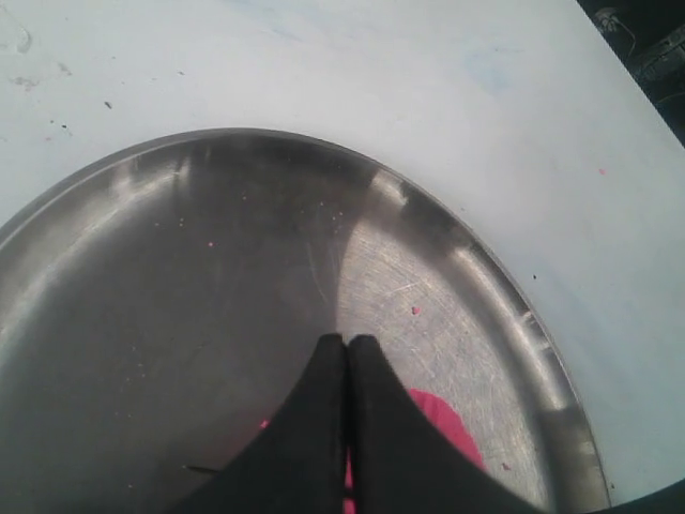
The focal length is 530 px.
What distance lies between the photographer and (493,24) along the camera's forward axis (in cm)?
45.6

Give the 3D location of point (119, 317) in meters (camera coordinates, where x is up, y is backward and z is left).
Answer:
(-0.026, -0.163, 0.068)

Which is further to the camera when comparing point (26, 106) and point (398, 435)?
point (26, 106)

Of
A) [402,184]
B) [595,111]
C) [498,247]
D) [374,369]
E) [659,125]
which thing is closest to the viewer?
[374,369]

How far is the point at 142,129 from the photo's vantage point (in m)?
0.201

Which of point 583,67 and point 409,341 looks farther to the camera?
point 583,67

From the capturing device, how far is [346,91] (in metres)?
0.289

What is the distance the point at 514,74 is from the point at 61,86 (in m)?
0.346

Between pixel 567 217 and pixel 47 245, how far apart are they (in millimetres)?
322

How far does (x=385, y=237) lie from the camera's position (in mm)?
247

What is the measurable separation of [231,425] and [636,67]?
3.364 m

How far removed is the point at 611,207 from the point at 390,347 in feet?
0.922

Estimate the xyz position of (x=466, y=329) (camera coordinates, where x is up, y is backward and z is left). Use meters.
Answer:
(-0.045, -0.250, -0.059)

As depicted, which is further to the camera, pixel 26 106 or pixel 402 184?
pixel 402 184

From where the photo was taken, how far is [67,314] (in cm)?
15.3

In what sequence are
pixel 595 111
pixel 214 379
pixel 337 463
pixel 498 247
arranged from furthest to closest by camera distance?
pixel 595 111 → pixel 498 247 → pixel 214 379 → pixel 337 463

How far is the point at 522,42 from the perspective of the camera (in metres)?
0.473

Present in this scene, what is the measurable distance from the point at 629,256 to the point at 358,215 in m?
0.255

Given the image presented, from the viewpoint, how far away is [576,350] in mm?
296

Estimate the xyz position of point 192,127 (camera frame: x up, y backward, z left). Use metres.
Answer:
(0.043, -0.215, 0.061)

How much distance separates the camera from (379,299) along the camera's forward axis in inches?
9.01

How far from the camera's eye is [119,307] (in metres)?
0.164

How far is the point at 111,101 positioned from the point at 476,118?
24.1 centimetres
